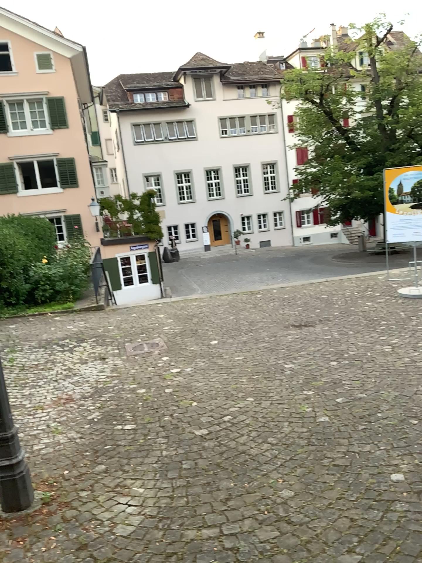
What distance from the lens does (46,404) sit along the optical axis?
478 cm

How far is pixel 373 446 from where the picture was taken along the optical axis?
125 inches

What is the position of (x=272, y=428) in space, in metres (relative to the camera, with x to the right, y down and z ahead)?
(0.47, 1.16, 3.65)

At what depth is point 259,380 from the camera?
4801mm

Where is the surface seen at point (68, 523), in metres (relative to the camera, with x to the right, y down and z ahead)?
(-0.82, 1.39, 2.68)

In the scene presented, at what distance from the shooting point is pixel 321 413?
12.5 feet

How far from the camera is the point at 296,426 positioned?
364 cm

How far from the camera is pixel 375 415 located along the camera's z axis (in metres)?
3.64

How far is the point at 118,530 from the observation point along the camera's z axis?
101 inches

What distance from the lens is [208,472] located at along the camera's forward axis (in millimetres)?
3094

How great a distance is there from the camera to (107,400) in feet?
15.5

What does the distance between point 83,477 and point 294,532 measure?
151 cm

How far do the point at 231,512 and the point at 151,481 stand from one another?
641 millimetres

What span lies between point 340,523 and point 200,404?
204cm

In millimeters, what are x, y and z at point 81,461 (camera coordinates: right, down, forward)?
(-953, 1329, 3430)
